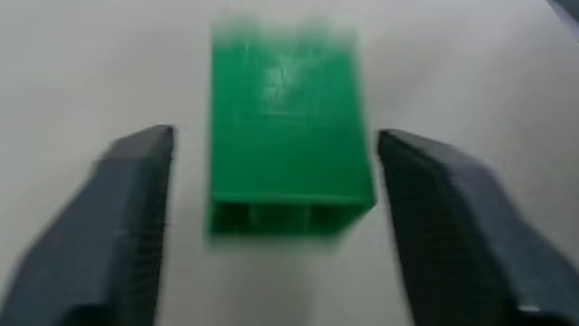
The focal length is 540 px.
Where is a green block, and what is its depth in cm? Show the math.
Pixel: (289, 162)
Endpoints: (211, 130), (364, 130)
Span in the image = 364 - 211 = 153 px
Real span ~ 2.9 cm
Depth = focal length * real span / span in the image = 540 * 2.9 / 153 = 10.2 cm
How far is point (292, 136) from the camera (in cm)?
10.3
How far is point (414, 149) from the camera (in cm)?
9.2
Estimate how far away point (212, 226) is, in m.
0.10
